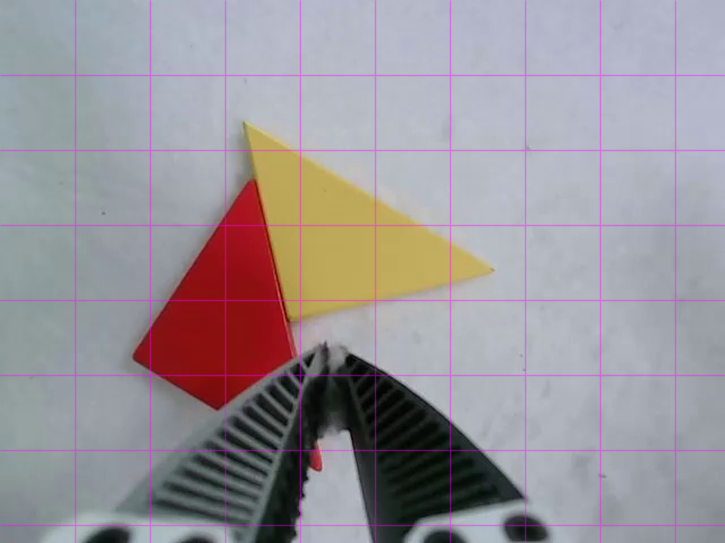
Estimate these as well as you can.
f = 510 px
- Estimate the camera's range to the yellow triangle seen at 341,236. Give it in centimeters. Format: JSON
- {"answer_cm": 15.6}
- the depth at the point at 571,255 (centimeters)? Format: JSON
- {"answer_cm": 15.9}
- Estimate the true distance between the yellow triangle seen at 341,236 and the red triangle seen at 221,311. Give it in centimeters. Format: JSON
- {"answer_cm": 4.4}
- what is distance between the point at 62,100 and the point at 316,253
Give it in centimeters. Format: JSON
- {"answer_cm": 9.6}
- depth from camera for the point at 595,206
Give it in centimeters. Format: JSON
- {"answer_cm": 16.0}
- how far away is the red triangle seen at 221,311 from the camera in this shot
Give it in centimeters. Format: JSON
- {"answer_cm": 15.9}
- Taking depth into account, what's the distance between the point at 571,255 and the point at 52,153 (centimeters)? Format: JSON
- {"answer_cm": 16.6}
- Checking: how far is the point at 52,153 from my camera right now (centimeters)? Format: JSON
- {"answer_cm": 16.5}
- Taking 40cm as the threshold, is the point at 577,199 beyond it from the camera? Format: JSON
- {"answer": false}
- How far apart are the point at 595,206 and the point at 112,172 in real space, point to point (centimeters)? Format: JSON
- {"answer_cm": 15.2}
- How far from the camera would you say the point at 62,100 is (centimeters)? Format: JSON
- {"answer_cm": 16.6}
